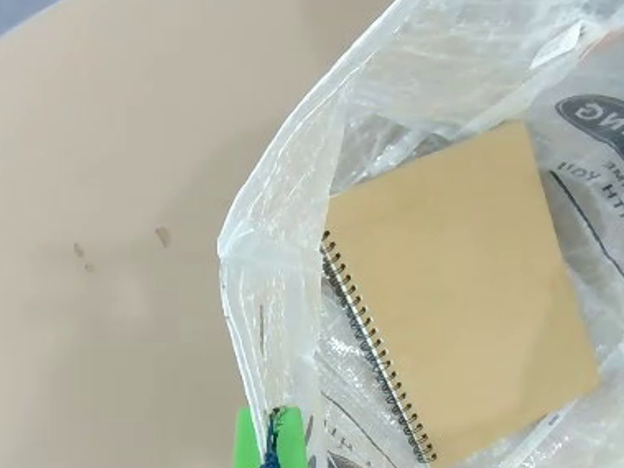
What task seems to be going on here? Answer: A notebook is being put into or taken out of a plastic bag.
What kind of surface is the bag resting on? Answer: It seems to be on a plain, smooth beige surface.
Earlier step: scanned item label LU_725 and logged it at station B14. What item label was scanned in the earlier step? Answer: The scanned item label was LU_725.
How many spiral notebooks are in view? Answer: One notebook
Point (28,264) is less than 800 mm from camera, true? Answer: yes
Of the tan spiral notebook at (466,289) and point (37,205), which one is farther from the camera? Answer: point (37,205)
